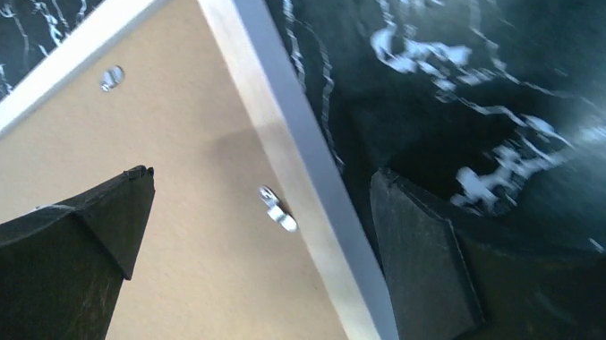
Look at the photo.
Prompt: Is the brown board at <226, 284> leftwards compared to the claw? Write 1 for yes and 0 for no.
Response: 1

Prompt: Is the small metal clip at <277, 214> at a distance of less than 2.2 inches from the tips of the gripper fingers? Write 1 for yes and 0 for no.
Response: 1

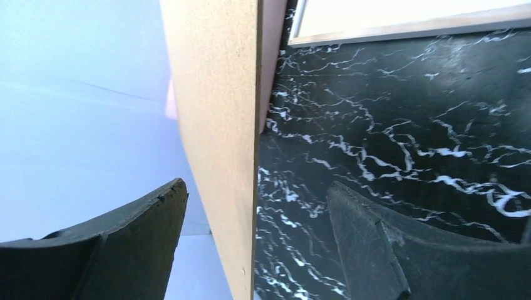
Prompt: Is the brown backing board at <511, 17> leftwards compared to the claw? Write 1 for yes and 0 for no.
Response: 0

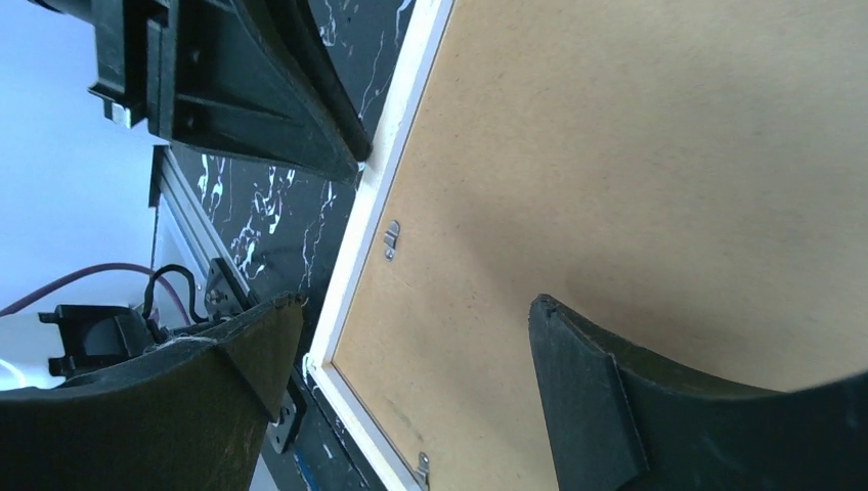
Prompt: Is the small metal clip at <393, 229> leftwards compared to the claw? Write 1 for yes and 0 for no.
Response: 1

